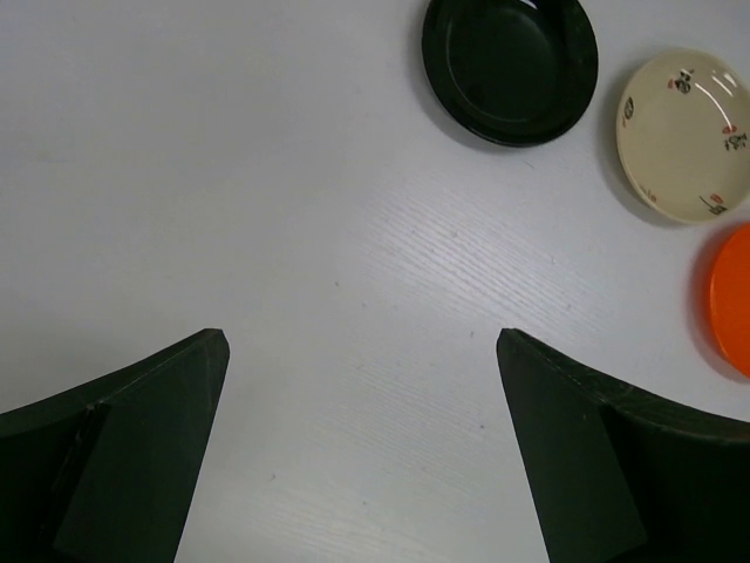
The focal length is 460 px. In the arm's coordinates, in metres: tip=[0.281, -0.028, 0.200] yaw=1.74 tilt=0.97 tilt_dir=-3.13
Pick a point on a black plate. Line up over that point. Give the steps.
Black plate: pixel (511, 65)
Where the gripper would land: (315, 326)
Error right in the picture ≈ 0.154 m
Error up in the picture ≈ 0.207 m
Picture right, in the arm's axes = (cos(yaw), sin(yaw)) = (cos(1.74), sin(1.74)) = (-0.168, 0.986)
Picture up, in the arm's axes = (-sin(yaw), cos(yaw)) = (-0.986, -0.168)
Move = error right × picture right + error up × picture up = 0.154 × (-0.168, 0.986) + 0.207 × (-0.986, -0.168) = (-0.230, 0.117) m
Goal = tip + move = (0.281, -0.028) + (-0.230, 0.117) = (0.051, 0.089) m
Distance to move = √((-0.230)² + 0.117²) = 0.258 m
Lined up before moving (within 0.02 m)? 0.258 ≥ 0.02, so no
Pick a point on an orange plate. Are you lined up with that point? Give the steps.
Orange plate: pixel (730, 275)
Where the gripper would land: (315, 326)
Error right in the picture ≈ 0.366 m
Error up in the picture ≈ 0.042 m
Picture right, in the arm's axes = (cos(yaw), sin(yaw)) = (cos(1.74), sin(1.74)) = (-0.168, 0.986)
Picture up, in the arm's axes = (-sin(yaw), cos(yaw)) = (-0.986, -0.168)
Move = error right × picture right + error up × picture up = 0.366 × (-0.168, 0.986) + 0.042 × (-0.986, -0.168) = (-0.103, 0.354) m
Goal = tip + move = (0.281, -0.028) + (-0.103, 0.354) = (0.178, 0.326) m
Distance to move = √((-0.103)² + 0.354²) = 0.369 m
Lined up (within 0.02 m)? 0.369 ≥ 0.02, so no
